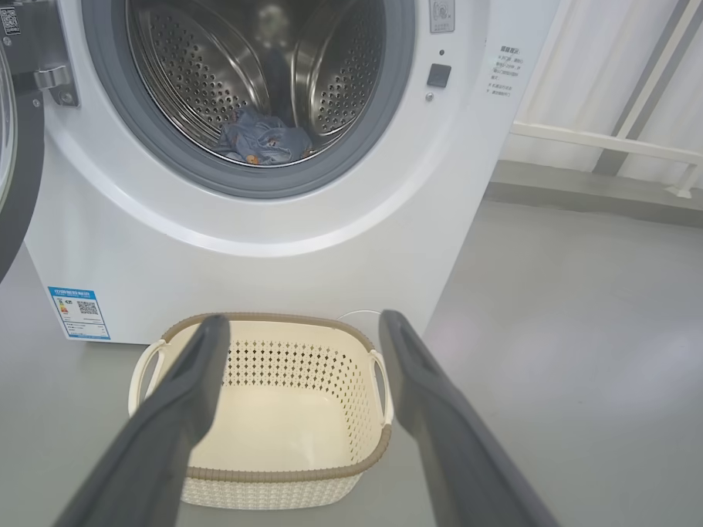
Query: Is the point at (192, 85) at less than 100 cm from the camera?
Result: yes
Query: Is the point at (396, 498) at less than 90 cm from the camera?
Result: yes
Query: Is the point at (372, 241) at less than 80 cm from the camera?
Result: yes
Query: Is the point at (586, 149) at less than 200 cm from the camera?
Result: yes
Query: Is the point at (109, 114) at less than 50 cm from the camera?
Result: yes
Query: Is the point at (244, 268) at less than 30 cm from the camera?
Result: no
